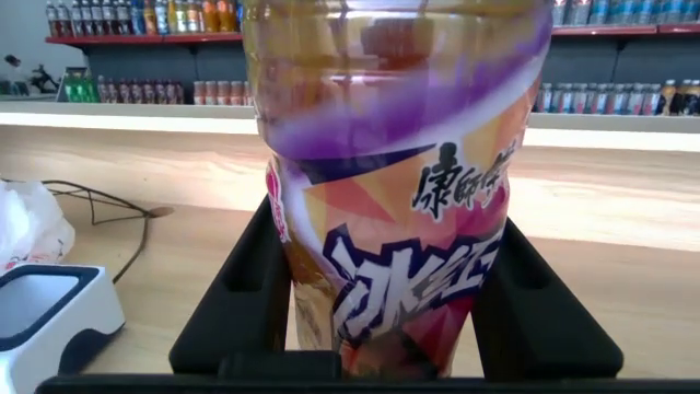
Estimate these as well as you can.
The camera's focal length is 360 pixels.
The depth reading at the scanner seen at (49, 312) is 28.9cm.
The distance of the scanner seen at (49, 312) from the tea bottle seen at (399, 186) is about 34.8cm.
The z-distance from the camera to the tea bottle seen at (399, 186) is 6.5cm.
